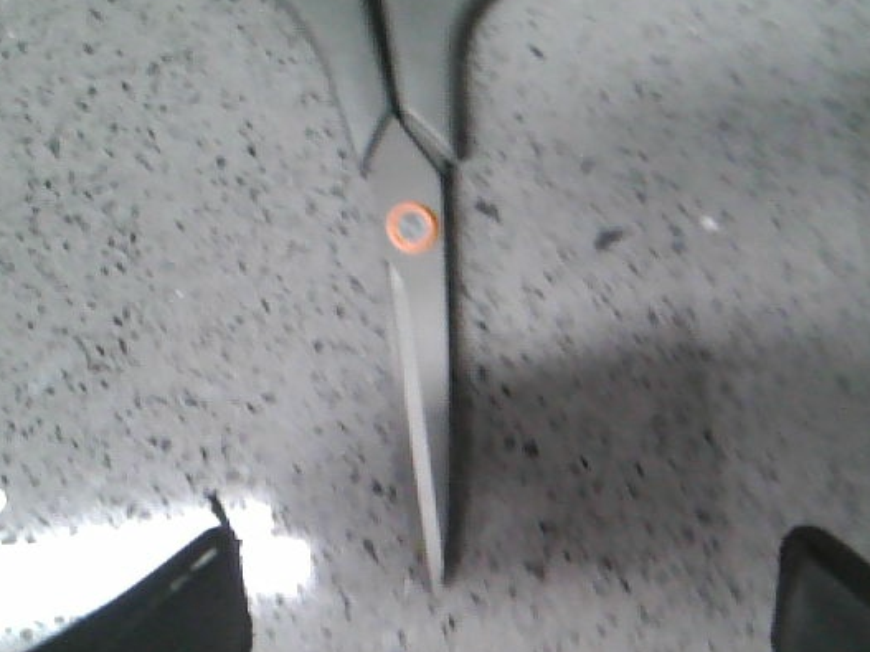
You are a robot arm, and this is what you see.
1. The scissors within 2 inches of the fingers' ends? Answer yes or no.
no
